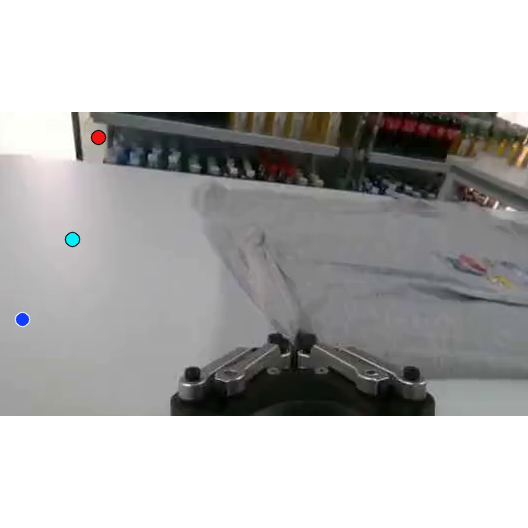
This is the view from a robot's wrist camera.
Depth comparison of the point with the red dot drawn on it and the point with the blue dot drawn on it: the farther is the point with the red dot drawn on it.
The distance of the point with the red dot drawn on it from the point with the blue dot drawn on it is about 123.6 centimetres.
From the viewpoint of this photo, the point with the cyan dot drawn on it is 29.5 centimetres away.
